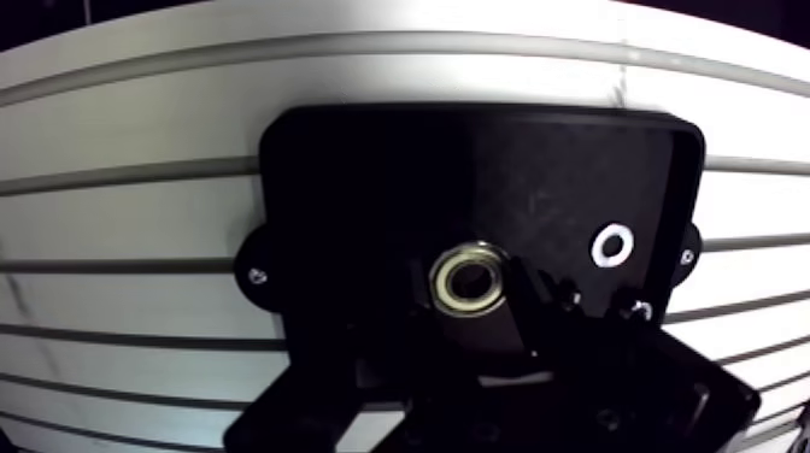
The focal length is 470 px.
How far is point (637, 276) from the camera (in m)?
0.22
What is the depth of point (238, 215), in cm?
20.5
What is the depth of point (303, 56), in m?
0.18
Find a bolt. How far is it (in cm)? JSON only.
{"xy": [257, 276], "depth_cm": 20.7}
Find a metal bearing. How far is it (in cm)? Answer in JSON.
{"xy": [479, 256], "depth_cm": 17.0}
